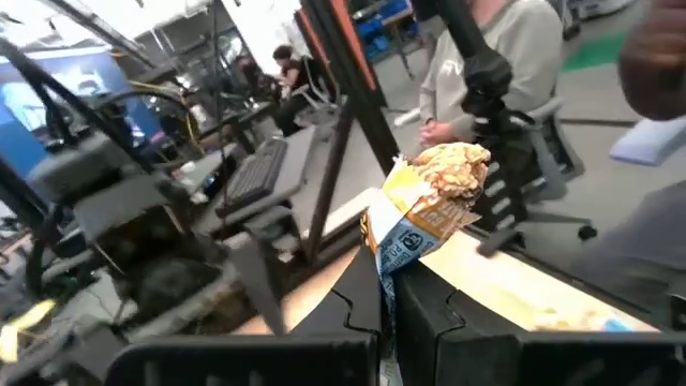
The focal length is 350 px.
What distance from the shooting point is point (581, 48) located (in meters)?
3.177

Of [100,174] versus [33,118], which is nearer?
[100,174]

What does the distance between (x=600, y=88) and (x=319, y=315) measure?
9.852 ft

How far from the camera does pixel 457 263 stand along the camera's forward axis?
47.1 centimetres

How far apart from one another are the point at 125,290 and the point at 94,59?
4.412 feet

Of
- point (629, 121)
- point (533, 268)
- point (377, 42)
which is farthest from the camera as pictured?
point (377, 42)

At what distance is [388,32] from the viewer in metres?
5.451

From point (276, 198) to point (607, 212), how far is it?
1370mm

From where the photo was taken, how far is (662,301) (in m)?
0.274

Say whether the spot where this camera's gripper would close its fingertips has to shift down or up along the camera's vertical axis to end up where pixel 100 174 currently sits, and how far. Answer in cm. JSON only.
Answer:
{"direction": "up", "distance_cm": 3.5}

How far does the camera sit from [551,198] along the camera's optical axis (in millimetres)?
1282

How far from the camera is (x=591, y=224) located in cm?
137.7

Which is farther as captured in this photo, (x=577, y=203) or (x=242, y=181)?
(x=577, y=203)

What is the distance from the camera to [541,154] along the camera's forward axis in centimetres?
121.5

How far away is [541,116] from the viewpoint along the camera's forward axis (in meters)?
1.112

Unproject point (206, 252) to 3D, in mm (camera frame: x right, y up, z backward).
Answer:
(-100, -40, -247)

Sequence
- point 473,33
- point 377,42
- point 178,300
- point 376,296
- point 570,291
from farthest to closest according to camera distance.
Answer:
point 377,42, point 473,33, point 570,291, point 178,300, point 376,296

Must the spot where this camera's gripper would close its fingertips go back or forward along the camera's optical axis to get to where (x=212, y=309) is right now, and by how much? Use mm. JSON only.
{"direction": "forward", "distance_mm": 125}

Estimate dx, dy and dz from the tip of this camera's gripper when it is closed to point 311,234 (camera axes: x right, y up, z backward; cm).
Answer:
(-6.9, -4.6, -48.5)

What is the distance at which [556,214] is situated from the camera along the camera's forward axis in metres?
1.476

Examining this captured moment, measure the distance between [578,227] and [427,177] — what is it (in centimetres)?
156.6

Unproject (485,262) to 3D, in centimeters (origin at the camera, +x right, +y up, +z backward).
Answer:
(18.1, -8.5, -44.9)

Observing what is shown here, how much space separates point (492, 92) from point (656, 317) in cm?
46.7

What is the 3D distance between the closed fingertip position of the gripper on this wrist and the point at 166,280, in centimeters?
18.0

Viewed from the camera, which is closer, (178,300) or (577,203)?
(178,300)

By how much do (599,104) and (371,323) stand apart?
274.6 cm

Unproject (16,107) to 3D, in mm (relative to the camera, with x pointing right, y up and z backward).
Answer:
(-825, 222, -861)
